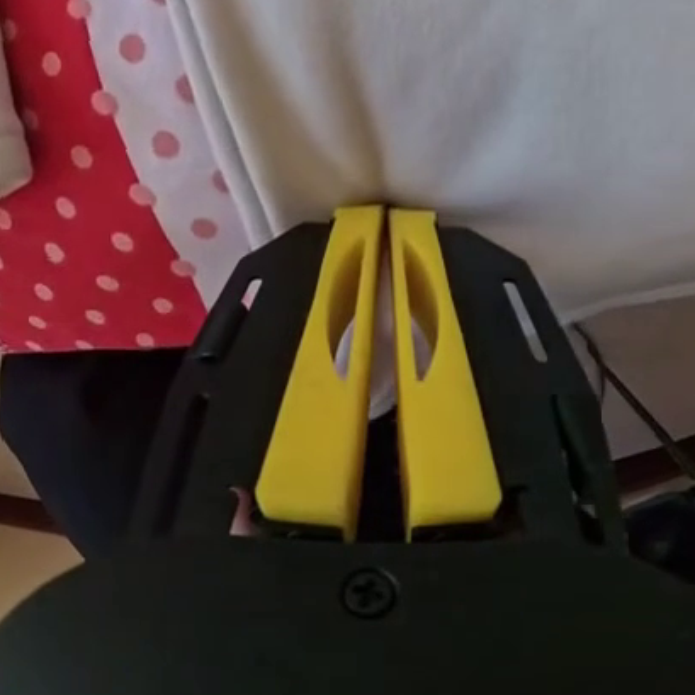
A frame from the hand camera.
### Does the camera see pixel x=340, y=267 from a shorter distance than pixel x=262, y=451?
No

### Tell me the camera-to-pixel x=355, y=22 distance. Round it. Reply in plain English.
Close to 10 cm.

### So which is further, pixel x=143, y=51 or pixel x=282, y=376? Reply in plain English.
Probably pixel x=143, y=51.

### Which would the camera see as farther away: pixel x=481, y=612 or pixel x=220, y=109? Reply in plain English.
Farther: pixel x=220, y=109

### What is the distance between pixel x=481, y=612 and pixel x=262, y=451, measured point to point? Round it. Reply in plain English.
Straight line: 4 cm.

